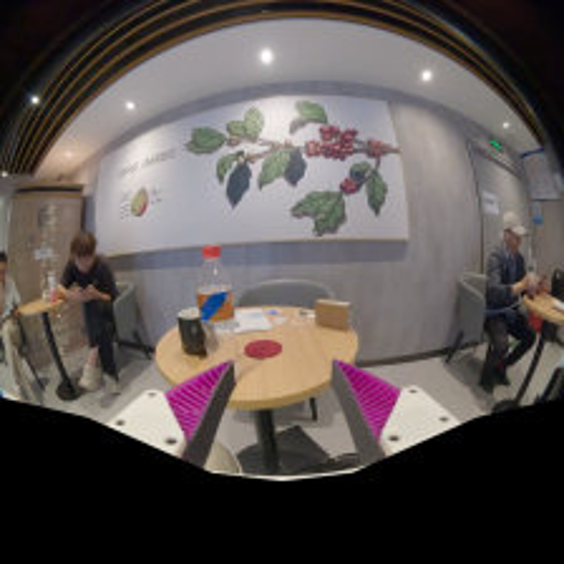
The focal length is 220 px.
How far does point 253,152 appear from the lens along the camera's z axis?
1.407m

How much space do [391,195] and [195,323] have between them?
1.495 m

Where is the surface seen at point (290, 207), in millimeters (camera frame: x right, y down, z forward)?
(58, -505, 1457)

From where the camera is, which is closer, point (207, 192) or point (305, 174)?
point (305, 174)

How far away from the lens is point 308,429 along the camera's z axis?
3.470 feet

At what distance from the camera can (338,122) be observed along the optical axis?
1.283m

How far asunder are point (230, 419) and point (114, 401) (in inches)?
38.13

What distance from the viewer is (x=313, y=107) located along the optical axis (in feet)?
4.192

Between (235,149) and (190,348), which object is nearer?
(190,348)

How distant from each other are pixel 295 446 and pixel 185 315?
920 millimetres

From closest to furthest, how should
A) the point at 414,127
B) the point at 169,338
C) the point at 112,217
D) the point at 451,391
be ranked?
the point at 169,338 < the point at 451,391 < the point at 414,127 < the point at 112,217

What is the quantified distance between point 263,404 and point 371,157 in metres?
1.621

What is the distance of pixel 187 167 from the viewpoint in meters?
1.485

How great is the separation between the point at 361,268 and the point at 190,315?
1.301 meters

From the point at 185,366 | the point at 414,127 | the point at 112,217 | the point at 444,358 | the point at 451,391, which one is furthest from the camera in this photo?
the point at 112,217

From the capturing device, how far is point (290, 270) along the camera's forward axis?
1.564 metres

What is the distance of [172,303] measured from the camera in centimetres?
176.6

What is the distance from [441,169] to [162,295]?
2669 millimetres

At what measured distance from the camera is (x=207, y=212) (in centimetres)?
153.6

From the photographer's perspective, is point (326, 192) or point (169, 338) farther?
point (326, 192)

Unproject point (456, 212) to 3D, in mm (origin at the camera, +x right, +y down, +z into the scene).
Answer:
(1456, -570, 1321)

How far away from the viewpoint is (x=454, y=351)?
1.346 meters

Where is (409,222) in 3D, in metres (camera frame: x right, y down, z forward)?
(0.940, -0.433, 1.398)
